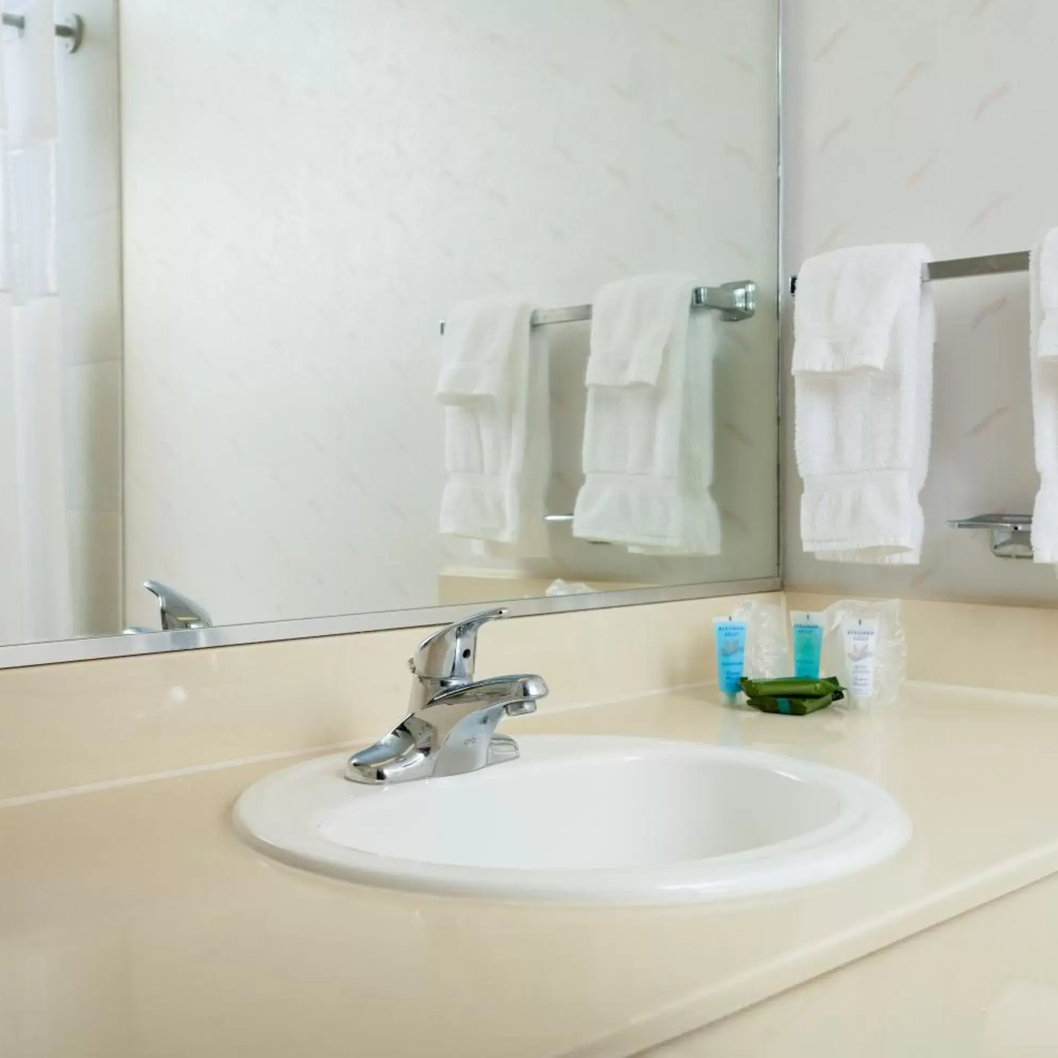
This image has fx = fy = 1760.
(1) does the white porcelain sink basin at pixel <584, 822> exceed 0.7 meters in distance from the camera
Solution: Yep
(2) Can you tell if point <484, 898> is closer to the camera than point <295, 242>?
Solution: Yep
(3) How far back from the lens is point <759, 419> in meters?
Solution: 1.98
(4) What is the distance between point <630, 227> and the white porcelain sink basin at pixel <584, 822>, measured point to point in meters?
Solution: 0.66
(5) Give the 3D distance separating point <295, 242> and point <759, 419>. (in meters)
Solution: 0.69
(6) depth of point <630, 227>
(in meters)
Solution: 1.83
